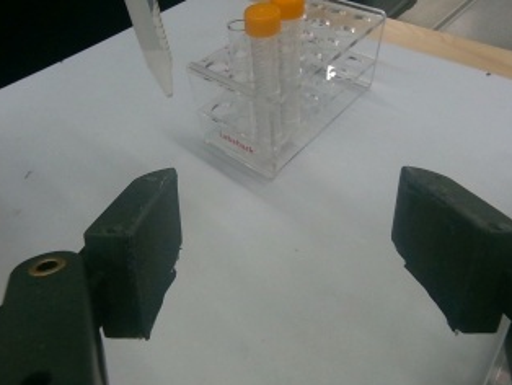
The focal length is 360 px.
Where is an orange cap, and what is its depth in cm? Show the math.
Location: (256, 22)
Opposite edges: (245, 20), (279, 20)
Span in the image = 279 - 245 = 34 px
True span ≈ 1.9 cm
Depth = focal length · true span / span in the image = 360 · 1.9 / 34 = 20.1 cm
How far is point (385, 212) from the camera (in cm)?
25.4
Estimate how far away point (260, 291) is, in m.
0.221
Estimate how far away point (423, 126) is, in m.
0.310
